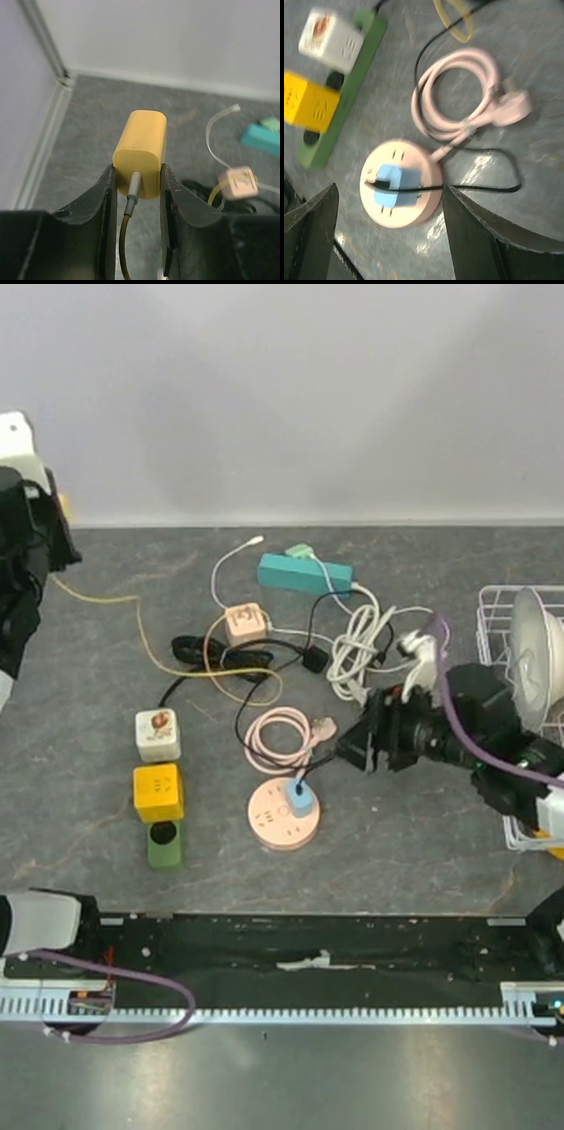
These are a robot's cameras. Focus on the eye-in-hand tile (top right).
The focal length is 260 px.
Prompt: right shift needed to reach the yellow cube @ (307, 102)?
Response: Nope.

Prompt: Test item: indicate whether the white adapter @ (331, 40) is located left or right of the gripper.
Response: left

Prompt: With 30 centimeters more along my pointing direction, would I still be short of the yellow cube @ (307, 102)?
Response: Nope.

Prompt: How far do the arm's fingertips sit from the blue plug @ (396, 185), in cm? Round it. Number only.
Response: 10

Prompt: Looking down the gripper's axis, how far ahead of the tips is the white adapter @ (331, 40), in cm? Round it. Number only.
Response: 24

